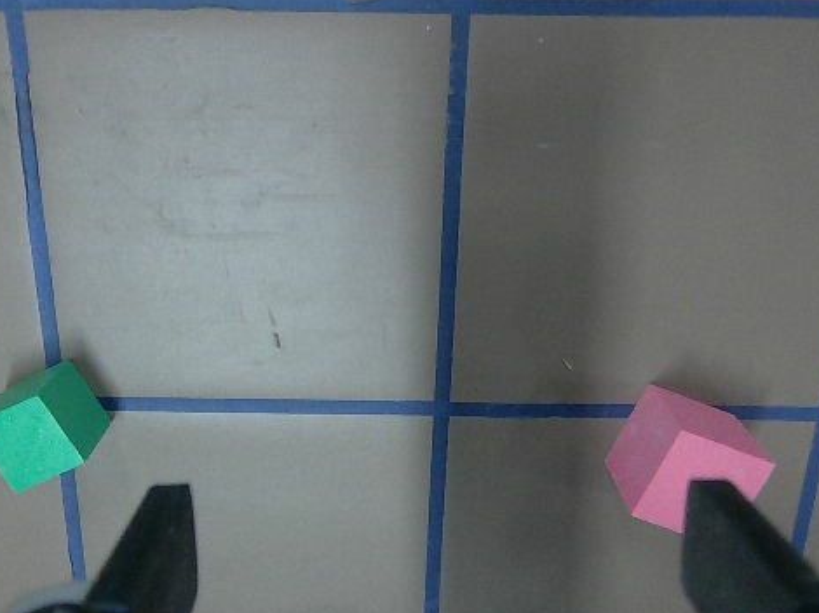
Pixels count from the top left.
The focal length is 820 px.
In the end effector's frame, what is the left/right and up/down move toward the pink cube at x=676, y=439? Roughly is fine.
right 6 in, down 4 in
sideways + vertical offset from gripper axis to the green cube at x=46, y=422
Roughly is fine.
left 8 in, down 4 in
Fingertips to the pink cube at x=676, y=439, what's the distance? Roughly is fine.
13 in
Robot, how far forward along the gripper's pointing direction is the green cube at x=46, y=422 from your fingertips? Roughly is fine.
11 in
